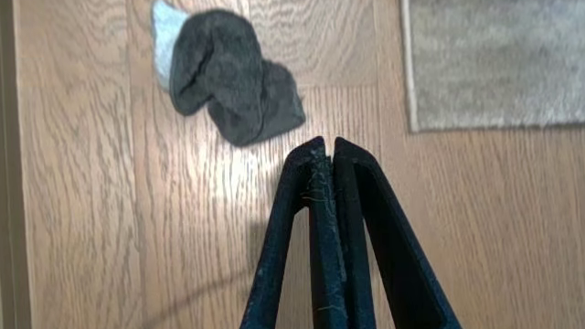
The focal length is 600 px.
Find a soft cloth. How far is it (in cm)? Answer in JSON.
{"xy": [223, 75], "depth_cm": 53.7}
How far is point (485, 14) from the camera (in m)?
0.602
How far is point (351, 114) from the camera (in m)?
0.616
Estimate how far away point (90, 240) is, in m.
0.616
